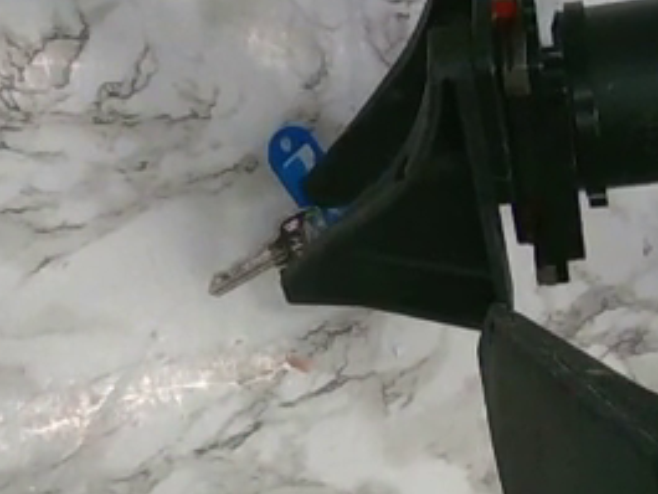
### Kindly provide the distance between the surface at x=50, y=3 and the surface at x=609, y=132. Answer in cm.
18.8 cm

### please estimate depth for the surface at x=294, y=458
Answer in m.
0.390 m

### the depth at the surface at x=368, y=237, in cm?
31.3 cm

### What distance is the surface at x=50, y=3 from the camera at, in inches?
12.8 in

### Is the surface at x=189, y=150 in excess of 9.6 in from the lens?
yes

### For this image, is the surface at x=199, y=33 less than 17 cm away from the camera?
no

